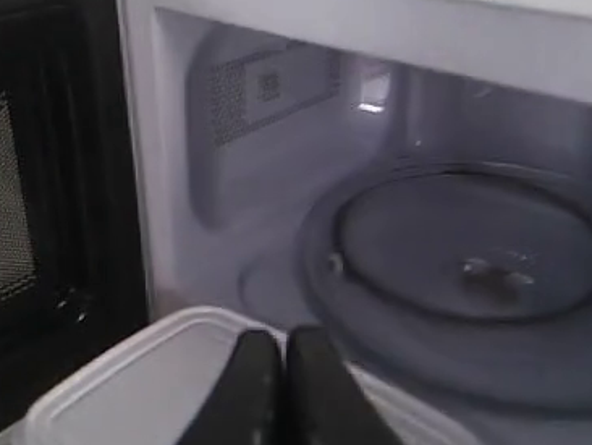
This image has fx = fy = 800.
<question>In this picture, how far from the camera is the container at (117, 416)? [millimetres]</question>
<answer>Approximately 365 millimetres.</answer>
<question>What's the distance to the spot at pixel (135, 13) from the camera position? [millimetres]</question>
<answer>Around 393 millimetres.</answer>
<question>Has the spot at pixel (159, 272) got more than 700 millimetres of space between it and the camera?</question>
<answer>no</answer>
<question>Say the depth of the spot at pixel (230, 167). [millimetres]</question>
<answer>Estimated at 497 millimetres.</answer>
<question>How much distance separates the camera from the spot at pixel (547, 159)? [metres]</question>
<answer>Approximately 0.608 metres.</answer>
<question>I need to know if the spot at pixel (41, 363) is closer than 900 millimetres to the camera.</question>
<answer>yes</answer>
